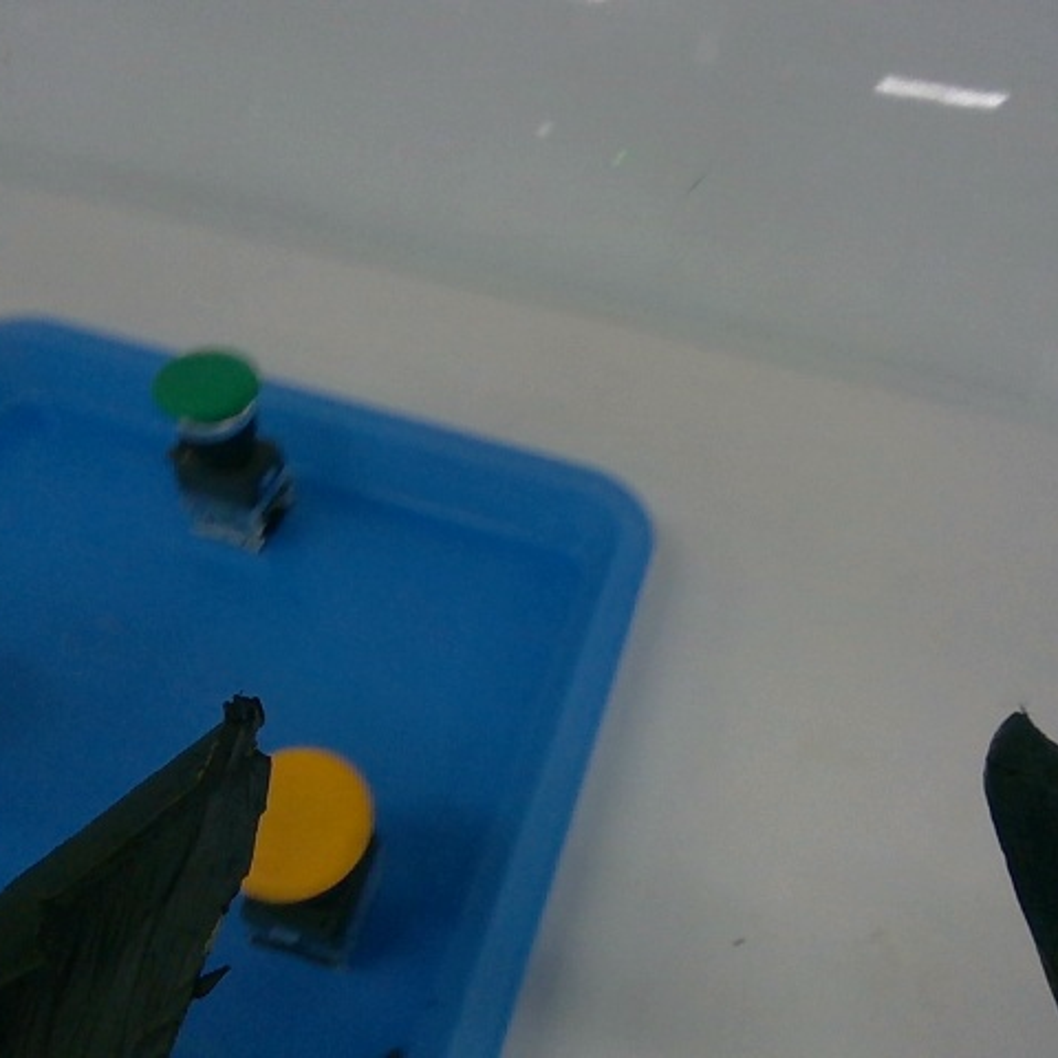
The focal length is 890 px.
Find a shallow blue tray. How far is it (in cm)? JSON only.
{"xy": [426, 627], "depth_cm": 34.5}
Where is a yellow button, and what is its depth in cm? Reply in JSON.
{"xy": [318, 821], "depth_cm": 22.0}
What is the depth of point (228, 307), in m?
0.475
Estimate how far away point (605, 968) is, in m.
0.272
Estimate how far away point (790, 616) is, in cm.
37.1
